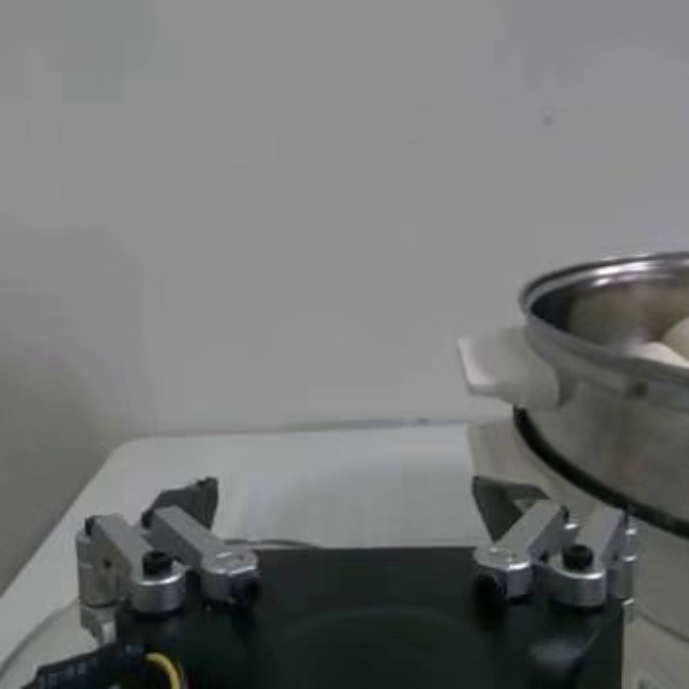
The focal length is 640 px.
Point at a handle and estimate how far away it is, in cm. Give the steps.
Pixel: (508, 375)
Endpoints: (467, 382), (546, 363)
Size in the image = sqrt((546 - 467)^2 + (382 - 363)^2) = 81 px
Physical size ≈ 4.1 cm
Depth = focal length * physical size / size in the image = 640 * 4.1 / 81 = 32.4 cm
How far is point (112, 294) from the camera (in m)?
0.72
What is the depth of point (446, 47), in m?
0.62
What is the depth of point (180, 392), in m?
0.75
